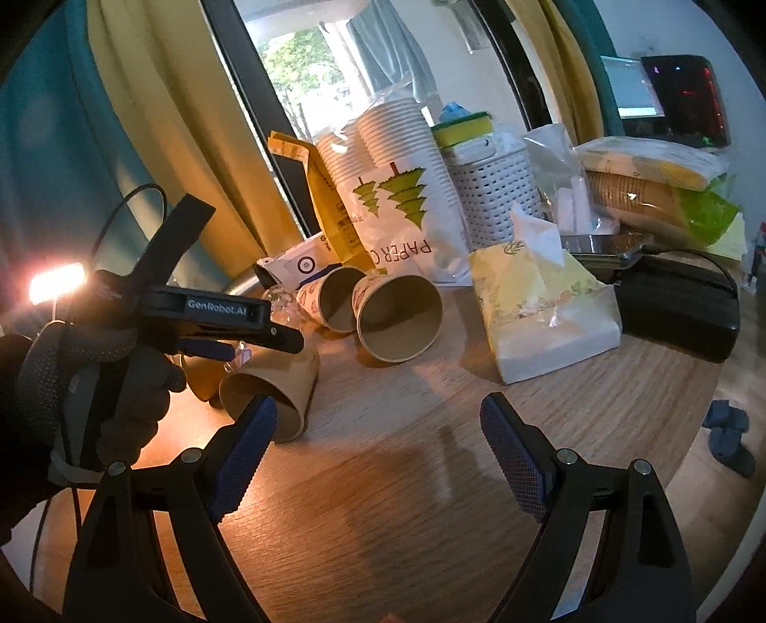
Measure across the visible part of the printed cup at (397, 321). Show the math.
True span ≈ 7.2 cm
Opposite edges: (397, 276), (398, 362)
Apparent span = √((398 − 397)² + (362 − 276)²) = 86 px
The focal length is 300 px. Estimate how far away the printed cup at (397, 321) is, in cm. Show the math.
Distance = focal length × true span ÷ apparent span = 300 × 7.2 ÷ 86 = 25.1 cm
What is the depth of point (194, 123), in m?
0.36
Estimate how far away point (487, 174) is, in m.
0.27
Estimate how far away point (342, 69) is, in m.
1.26
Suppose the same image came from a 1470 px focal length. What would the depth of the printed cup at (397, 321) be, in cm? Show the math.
Distance = focal length × true span ÷ apparent span = 1470 × 7.2 ÷ 86 = 123.1 cm
